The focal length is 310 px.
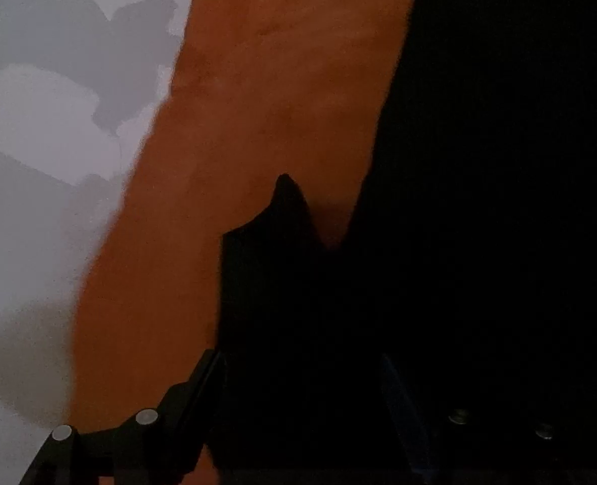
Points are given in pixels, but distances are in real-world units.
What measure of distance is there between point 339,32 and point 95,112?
44.2 centimetres

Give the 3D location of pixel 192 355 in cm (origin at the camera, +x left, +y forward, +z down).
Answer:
(8.8, 23.3, 9.1)

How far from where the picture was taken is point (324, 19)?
0.897 ft

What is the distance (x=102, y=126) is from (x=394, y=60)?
0.50m

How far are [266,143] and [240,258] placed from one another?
0.344 feet

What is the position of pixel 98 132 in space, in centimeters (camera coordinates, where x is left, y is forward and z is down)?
(35.6, 45.0, -20.8)

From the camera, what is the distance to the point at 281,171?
0.764 feet

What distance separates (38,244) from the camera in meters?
0.43

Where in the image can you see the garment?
(529, 185)

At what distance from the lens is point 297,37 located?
29.4 cm

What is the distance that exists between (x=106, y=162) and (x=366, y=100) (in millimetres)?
486

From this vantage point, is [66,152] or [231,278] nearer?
[231,278]

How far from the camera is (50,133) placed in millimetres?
394

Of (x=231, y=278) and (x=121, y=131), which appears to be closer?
(x=231, y=278)

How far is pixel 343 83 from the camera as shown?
0.22m

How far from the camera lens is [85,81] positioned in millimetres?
402

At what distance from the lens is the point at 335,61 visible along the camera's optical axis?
0.779ft
